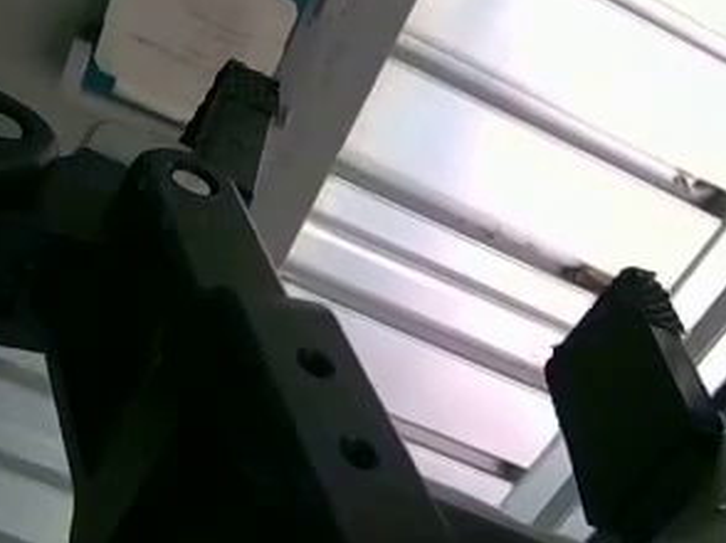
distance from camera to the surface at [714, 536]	104 millimeters
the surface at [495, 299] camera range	306 millimeters
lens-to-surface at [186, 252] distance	99 millimeters
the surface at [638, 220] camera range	289 millimeters
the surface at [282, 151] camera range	272 millimeters
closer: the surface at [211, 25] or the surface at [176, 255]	the surface at [176, 255]
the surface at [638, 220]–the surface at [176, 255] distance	215 millimeters
